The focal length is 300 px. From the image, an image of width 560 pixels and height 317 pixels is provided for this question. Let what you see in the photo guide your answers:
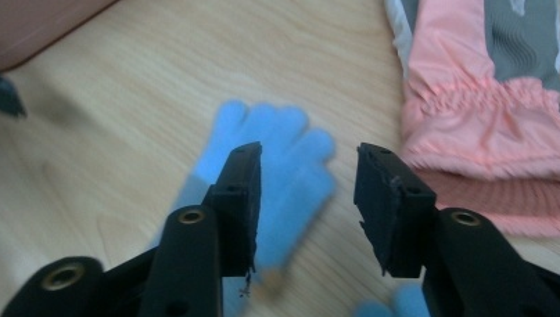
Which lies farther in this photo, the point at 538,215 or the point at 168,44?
the point at 168,44

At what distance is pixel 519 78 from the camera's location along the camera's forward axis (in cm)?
15.2

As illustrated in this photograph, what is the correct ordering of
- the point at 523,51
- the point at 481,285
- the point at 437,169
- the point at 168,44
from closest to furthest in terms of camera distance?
the point at 481,285
the point at 437,169
the point at 523,51
the point at 168,44

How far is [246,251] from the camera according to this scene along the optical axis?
77 millimetres

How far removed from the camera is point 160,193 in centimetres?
17.6

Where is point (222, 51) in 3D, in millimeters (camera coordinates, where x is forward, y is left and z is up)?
(228, 44, 82)

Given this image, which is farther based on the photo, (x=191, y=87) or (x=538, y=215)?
(x=191, y=87)

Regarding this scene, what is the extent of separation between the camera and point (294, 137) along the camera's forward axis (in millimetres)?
178

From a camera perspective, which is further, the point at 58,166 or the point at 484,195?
the point at 58,166

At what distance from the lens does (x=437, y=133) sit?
5.22 inches

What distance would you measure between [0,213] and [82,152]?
54 mm

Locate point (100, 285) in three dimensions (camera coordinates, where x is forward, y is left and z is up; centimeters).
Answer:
(5.7, 3.4, -2.4)

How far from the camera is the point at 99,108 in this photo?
0.684 ft

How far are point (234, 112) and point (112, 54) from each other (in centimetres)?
12.5

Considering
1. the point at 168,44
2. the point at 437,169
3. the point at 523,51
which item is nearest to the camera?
the point at 437,169

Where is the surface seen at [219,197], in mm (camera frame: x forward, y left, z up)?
(74, 15, -10)

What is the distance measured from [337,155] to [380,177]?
98mm

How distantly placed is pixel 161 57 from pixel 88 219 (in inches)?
5.06

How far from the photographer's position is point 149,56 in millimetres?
231

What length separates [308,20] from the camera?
0.787 ft

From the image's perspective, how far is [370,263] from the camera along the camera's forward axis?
0.152 metres

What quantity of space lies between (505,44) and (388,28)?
0.084 metres
